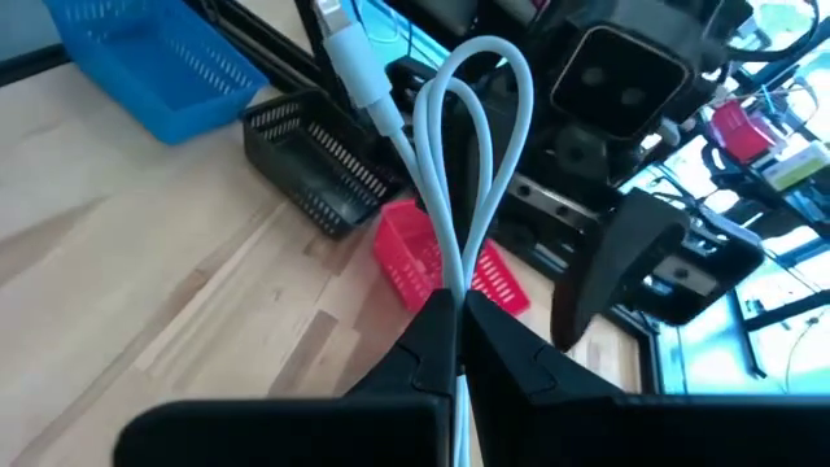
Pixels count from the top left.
- more remote of the black basket at (306, 140) and the red basket at (407, 253): the black basket
- the black basket at (306, 140) width (real): 16 cm
